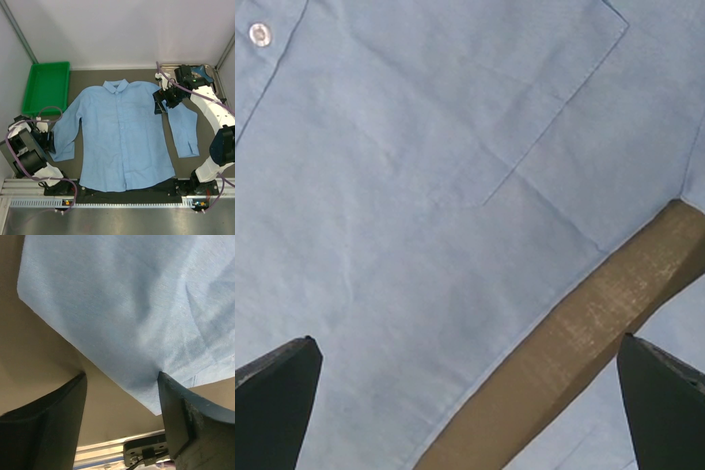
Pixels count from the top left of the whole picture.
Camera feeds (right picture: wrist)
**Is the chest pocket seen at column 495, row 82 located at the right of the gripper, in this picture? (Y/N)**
Y

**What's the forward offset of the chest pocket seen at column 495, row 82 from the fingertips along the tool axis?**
0.169 meters

